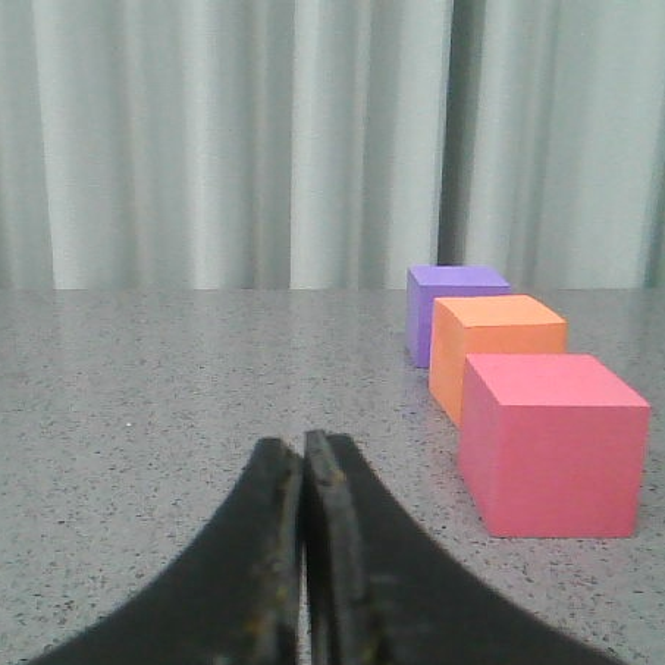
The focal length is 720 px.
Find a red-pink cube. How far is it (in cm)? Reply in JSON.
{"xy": [555, 429], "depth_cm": 28.8}
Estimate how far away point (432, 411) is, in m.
0.426
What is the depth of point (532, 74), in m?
0.687
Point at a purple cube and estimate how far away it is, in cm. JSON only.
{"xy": [427, 279], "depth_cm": 49.7}
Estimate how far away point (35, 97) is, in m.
0.681
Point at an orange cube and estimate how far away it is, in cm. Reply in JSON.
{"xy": [480, 323], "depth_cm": 38.8}
